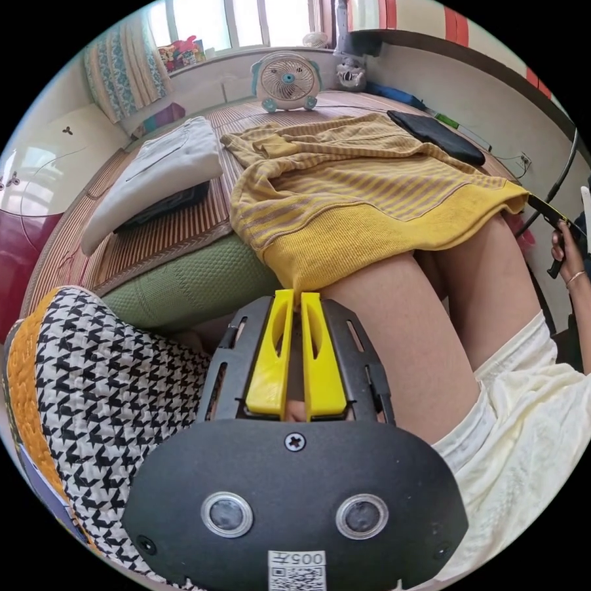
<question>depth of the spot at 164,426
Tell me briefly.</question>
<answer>Somewhere near 0.193 m.</answer>
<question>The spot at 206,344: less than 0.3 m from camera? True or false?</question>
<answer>false</answer>
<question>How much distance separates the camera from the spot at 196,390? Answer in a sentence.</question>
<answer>It's about 0.305 m away.</answer>
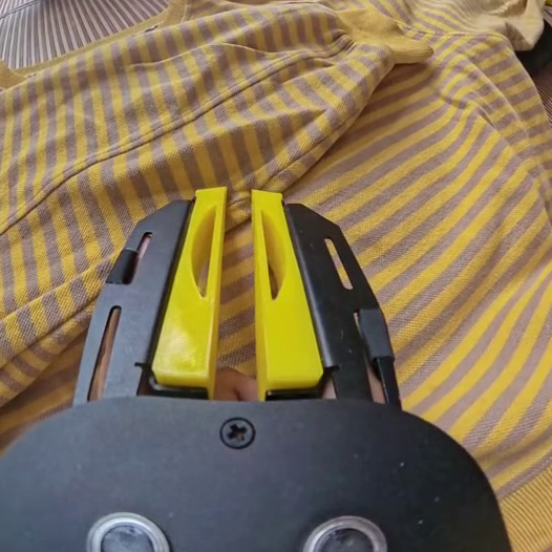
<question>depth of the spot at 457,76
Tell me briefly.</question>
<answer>Somewhere near 0.178 m.</answer>
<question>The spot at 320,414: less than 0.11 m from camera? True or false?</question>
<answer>true</answer>
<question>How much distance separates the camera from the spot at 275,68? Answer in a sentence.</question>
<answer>It's about 0.179 m away.</answer>
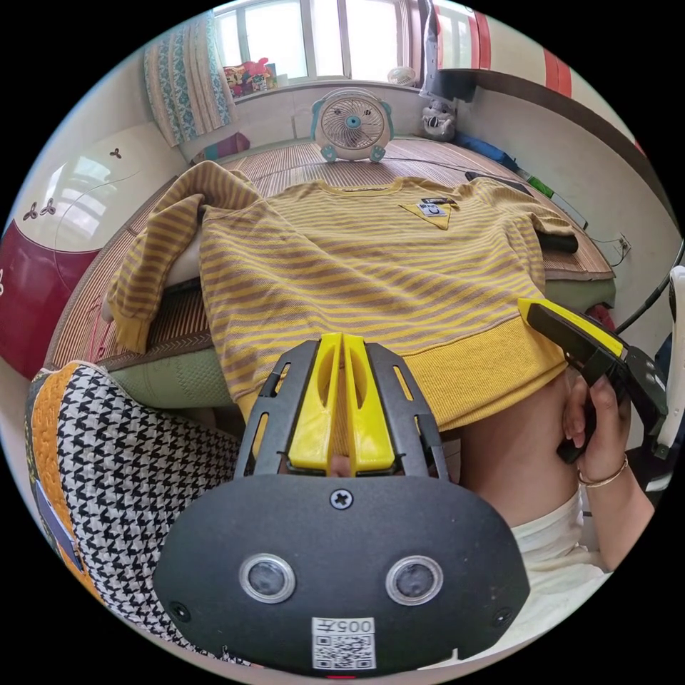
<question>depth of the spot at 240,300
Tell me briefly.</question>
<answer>Somewhere near 0.206 m.</answer>
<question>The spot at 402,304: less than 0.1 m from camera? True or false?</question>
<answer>false</answer>
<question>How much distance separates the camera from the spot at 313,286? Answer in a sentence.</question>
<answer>It's about 0.233 m away.</answer>
